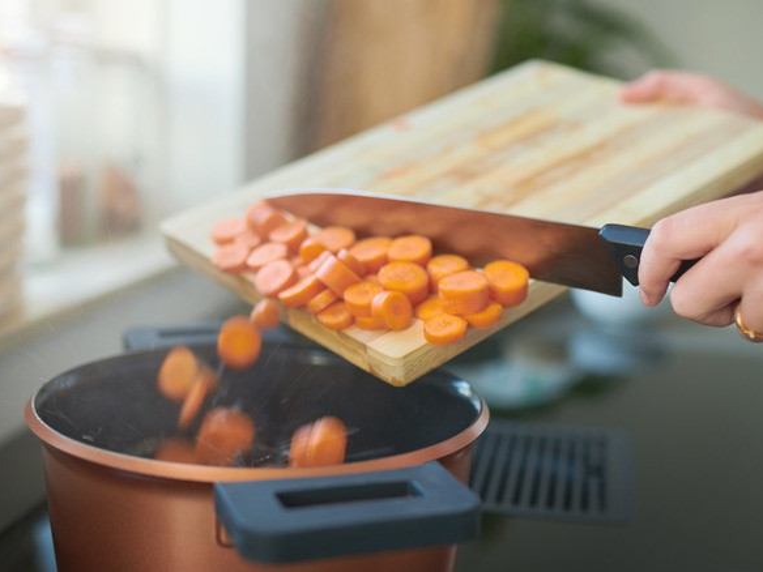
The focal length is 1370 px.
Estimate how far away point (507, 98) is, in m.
1.020
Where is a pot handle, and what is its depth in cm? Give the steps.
Pixel: (348, 513)
Opposite edges: (220, 519), (478, 506)
Span in the image = √((478 - 220)² + (519 - 506)²) = 258 px
Actual span ≈ 11.6 cm
Distance from the camera = focal length · actual span / span in the image = 1370 · 11.6 / 258 = 61.6 cm
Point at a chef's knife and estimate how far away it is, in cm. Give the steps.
Pixel: (486, 237)
Opposite edges: (271, 197), (682, 272)
Span in the image = √((682 - 271)² + (272 - 197)²) = 418 px
Actual span ≈ 23.7 cm
Distance from the camera = focal length · actual span / span in the image = 1370 · 23.7 / 418 = 77.7 cm
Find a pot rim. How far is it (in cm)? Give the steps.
Pixel: (237, 470)
Opposite edges: (45, 443), (484, 427)
Span in the image = √((484 - 45)² + (443 - 427)²) = 439 px
Actual span ≈ 20.3 cm
Distance from the camera = focal length · actual span / span in the image = 1370 · 20.3 / 439 = 63.4 cm
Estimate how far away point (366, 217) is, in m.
0.801
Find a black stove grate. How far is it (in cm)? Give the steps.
Pixel: (554, 472)
Opposite edges: (473, 462), (630, 482)
Span in the image = √((630 - 473)² + (482 - 462)²) = 158 px
Actual span ≈ 11.4 cm
Distance from the camera = focal length · actual span / span in the image = 1370 · 11.4 / 158 = 98.8 cm
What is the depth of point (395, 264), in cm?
77.4
